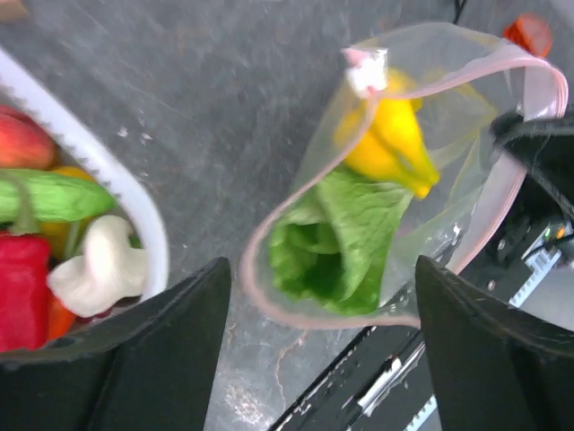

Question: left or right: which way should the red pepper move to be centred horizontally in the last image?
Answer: Right.

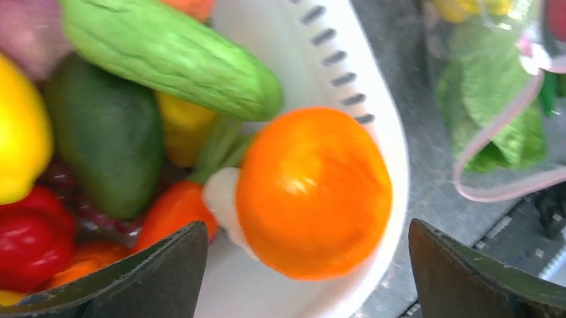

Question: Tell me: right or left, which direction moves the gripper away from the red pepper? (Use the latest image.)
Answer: Right.

